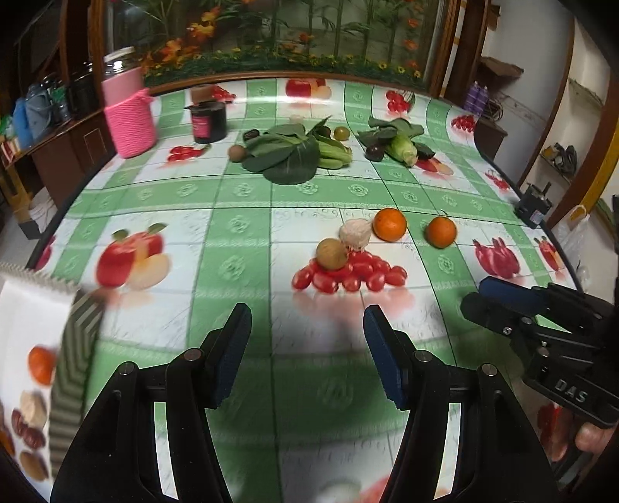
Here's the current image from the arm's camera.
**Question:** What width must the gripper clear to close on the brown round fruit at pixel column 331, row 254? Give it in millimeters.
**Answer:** 25 mm

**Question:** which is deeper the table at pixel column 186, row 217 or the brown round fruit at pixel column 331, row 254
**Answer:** The table

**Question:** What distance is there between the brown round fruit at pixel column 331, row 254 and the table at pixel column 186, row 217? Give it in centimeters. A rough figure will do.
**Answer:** 15 cm

